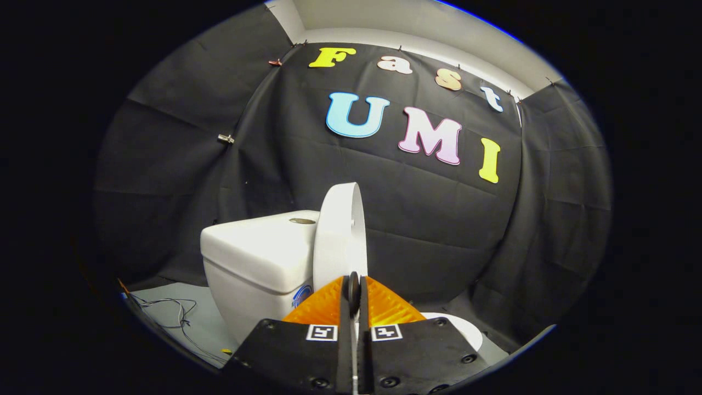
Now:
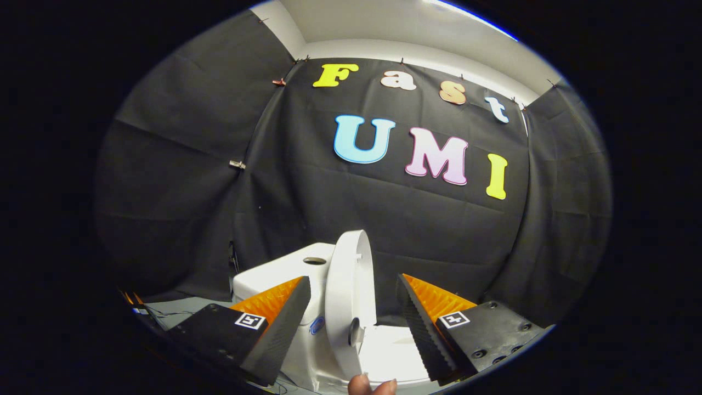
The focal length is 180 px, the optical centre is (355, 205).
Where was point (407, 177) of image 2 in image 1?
[400, 153]
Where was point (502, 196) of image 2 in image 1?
[495, 180]
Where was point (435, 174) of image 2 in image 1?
[428, 152]
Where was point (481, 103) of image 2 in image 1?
[476, 91]
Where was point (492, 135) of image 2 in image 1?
[486, 121]
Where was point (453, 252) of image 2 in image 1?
[445, 232]
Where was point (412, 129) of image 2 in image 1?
[406, 108]
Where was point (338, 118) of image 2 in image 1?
[332, 95]
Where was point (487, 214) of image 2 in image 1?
[480, 197]
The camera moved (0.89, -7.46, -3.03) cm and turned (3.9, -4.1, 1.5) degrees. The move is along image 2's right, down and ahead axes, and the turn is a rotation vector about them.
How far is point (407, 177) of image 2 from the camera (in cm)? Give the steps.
In image 1: (400, 153)
Lens distortion: too large to triangulate
Estimated depth ≈ 81.5 cm
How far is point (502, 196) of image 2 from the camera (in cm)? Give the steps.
In image 1: (495, 180)
Lens distortion: too large to triangulate
Estimated depth ≈ 80.0 cm
